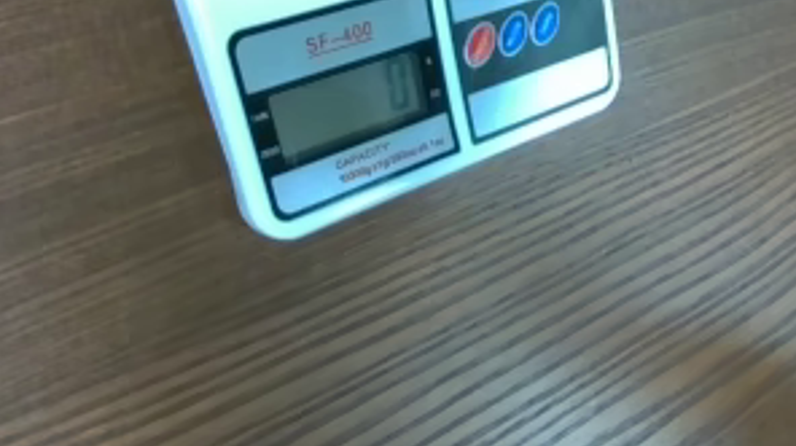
Question: Set the gripper width for the display: how wide is it? Answer in a sentence.
Answer: I'd estimate 0.020m.

Question: I want to know how far the display is from the camera. Tell me briefly.
Answer: Close to 0.257m.

Question: The display seen at (340,108) and the white scale seen at (404,49): distance? Tell me briefly.
Answer: approx 0.028m

